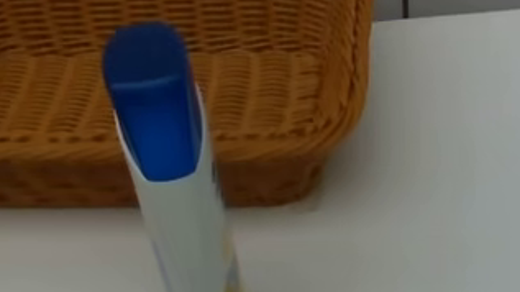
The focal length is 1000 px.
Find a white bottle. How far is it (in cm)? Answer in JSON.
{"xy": [158, 109], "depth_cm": 35.7}
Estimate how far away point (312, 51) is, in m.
0.632
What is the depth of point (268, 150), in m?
0.488
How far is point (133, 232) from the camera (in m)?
0.539
